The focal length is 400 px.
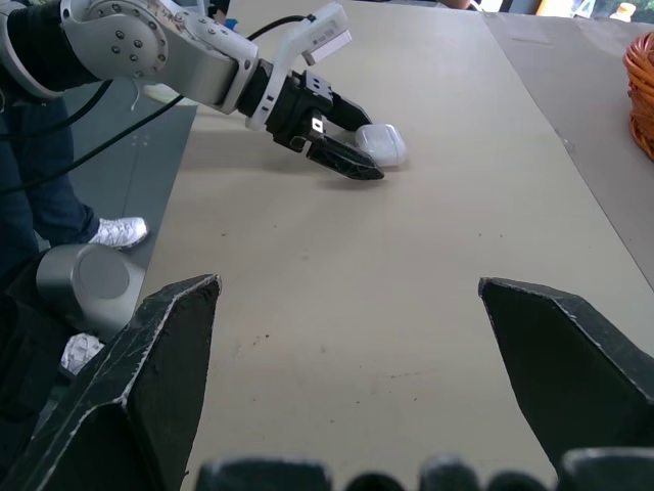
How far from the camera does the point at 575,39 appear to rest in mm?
582

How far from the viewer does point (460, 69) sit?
497mm

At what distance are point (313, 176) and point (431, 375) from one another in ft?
0.640

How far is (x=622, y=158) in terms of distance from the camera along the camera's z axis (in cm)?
40.4

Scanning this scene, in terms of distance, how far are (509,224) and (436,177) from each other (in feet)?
0.248

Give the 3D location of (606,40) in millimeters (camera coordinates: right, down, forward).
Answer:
(411, -309, 589)

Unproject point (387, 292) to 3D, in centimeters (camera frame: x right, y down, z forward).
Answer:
(4.1, 3.1, 28.4)

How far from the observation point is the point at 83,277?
1.226 ft

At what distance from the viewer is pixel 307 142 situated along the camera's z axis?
369 mm

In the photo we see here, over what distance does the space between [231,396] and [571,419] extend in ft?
0.640

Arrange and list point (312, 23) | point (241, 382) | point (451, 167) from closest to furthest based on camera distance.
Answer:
point (241, 382)
point (312, 23)
point (451, 167)

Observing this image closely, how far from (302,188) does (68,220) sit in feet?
2.952

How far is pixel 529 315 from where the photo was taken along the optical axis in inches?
3.21

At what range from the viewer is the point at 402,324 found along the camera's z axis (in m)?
0.268

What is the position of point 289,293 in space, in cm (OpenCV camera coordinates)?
(-2.8, 3.1, 27.7)

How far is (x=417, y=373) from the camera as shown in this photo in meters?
0.248

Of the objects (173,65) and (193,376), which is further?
(173,65)

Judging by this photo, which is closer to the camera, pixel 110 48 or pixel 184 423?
pixel 184 423

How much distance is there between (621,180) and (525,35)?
0.316 metres

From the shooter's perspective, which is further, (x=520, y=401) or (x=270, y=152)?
(x=270, y=152)

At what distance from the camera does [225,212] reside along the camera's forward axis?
320 millimetres

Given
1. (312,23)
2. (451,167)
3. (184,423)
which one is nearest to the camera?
(184,423)

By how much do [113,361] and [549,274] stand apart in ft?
1.022
